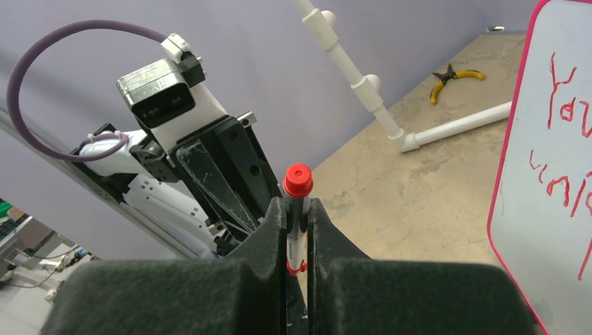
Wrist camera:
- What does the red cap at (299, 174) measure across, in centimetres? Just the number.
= 1.1
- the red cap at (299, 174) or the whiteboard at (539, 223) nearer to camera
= red cap
